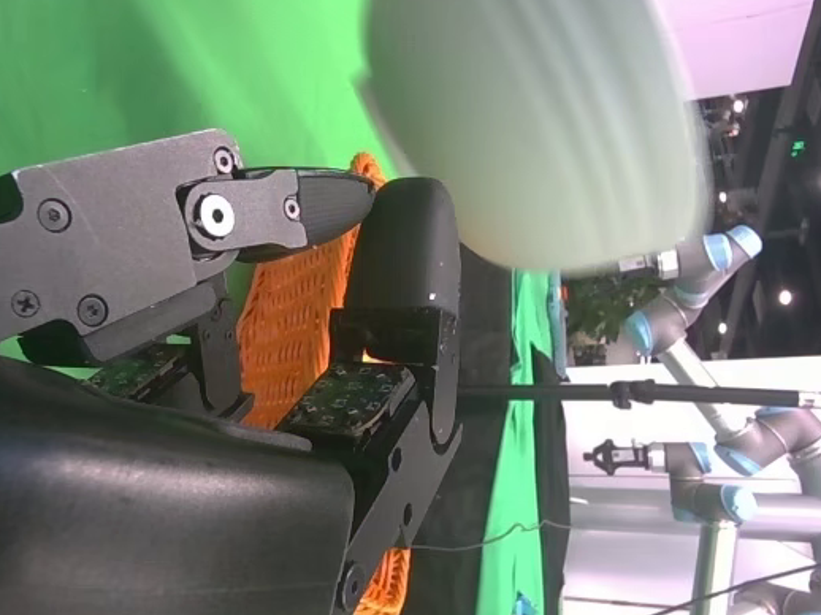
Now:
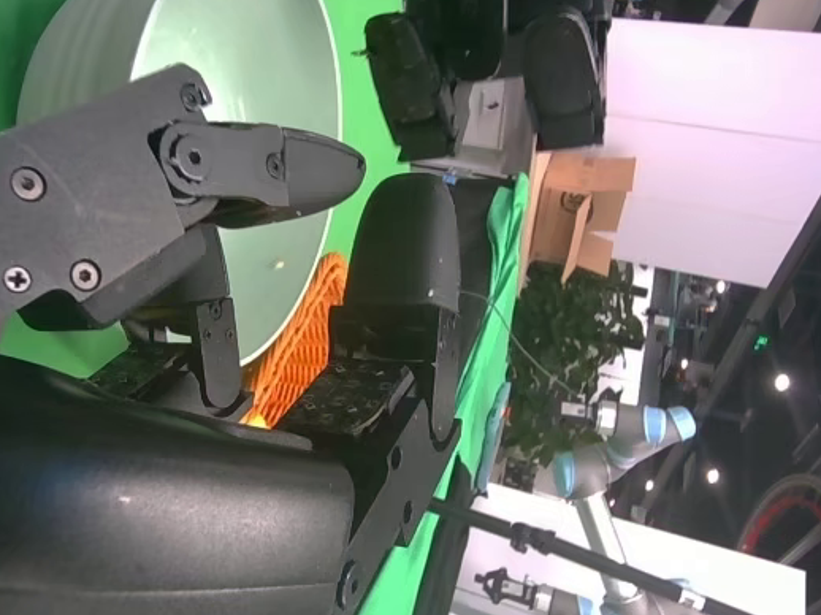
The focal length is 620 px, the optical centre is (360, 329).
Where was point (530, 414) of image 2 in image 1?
[587, 288]
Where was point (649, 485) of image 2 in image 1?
[722, 328]
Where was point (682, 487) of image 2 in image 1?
[756, 318]
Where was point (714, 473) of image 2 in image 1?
[785, 294]
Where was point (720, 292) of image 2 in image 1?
[739, 112]
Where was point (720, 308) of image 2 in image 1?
[744, 128]
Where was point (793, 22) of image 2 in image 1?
out of view
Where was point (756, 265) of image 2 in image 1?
[772, 64]
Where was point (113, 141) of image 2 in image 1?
moved
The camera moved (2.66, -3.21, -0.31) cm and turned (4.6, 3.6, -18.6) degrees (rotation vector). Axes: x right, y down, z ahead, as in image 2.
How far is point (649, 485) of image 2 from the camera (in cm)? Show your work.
Match in image 1: (722, 328)
Lens distortion: small
With the camera's turn undone = (722, 328) rotated by (-4.6, -3.6, 18.6) degrees = (650, 483)
Shift in y = 483 - 485 = -2 px, too small to triangulate
Estimated depth ≈ 535.8 cm
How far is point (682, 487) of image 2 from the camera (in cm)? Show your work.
Match in image 1: (756, 318)
Lens distortion: small
With the camera's turn undone = (756, 318) rotated by (-4.6, -3.6, 18.6) degrees = (683, 484)
Shift in y = 484 - 487 = -3 px, too small to triangulate
Estimated depth ≈ 528.3 cm
